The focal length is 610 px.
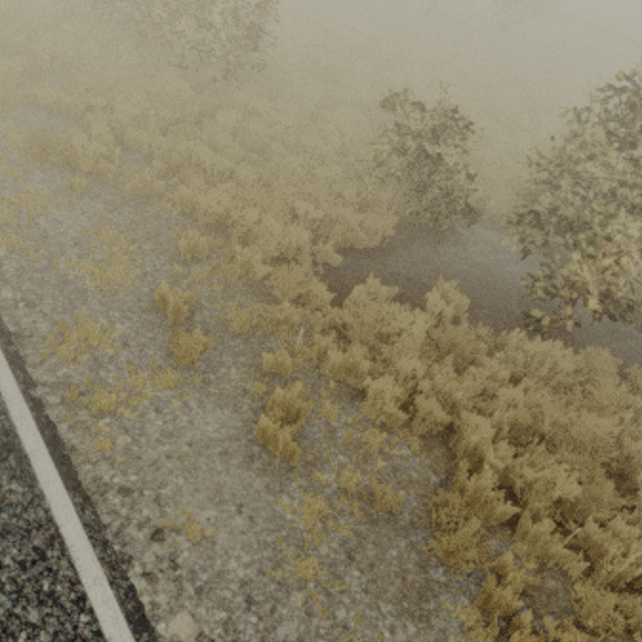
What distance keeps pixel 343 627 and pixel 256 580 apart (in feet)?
2.48

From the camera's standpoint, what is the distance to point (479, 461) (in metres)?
6.84

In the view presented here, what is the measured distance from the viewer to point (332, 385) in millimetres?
6992

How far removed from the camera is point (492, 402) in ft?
25.1

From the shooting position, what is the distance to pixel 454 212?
10817mm

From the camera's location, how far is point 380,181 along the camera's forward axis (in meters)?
12.1

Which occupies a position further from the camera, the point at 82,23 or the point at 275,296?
the point at 82,23

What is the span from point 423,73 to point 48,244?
48.3 feet

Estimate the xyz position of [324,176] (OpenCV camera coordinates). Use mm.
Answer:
(29, -2678, 11071)

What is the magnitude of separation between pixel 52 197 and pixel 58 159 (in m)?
1.42

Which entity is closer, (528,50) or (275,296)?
(275,296)

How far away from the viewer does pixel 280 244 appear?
869 cm

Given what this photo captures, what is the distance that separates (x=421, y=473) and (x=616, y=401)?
297cm

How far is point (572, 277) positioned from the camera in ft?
28.0

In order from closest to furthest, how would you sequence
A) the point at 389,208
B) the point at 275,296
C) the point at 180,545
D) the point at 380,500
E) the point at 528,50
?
the point at 180,545 → the point at 380,500 → the point at 275,296 → the point at 389,208 → the point at 528,50

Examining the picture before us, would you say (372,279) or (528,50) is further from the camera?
(528,50)

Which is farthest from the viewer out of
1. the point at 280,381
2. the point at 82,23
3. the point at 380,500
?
the point at 82,23

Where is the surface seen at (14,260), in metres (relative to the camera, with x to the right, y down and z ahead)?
(-3.75, -0.75, 7.05)

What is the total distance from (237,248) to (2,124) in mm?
5049

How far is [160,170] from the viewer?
32.4ft

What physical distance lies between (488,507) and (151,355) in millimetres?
3751

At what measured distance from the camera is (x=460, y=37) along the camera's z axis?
26.6 metres
